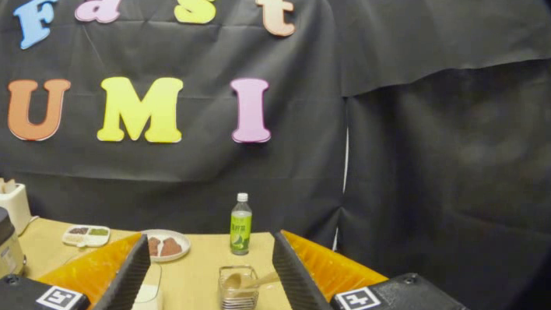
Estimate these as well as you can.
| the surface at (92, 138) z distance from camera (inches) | 30.9 |
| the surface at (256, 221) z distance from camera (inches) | 42.2 |
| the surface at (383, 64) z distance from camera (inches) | 34.6 |
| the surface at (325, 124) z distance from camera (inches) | 44.6 |
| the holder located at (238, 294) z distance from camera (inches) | 16.4 |
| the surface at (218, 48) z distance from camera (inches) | 38.2 |
